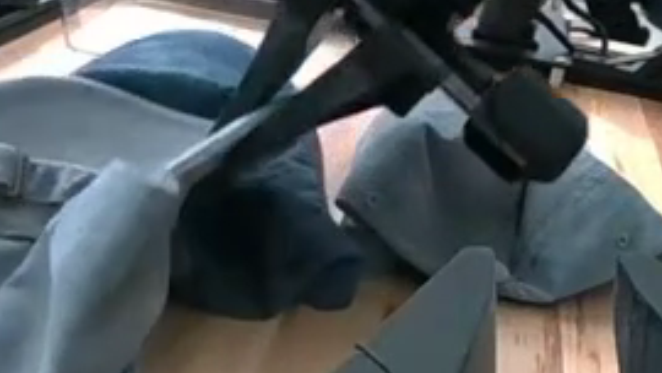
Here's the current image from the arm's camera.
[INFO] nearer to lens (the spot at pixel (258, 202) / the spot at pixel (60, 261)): the spot at pixel (60, 261)
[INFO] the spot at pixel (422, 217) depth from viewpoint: 395 mm
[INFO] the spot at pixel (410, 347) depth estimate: 76 mm
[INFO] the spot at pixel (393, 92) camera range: 316 mm
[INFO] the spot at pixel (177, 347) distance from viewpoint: 358 mm
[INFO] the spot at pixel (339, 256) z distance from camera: 370 mm
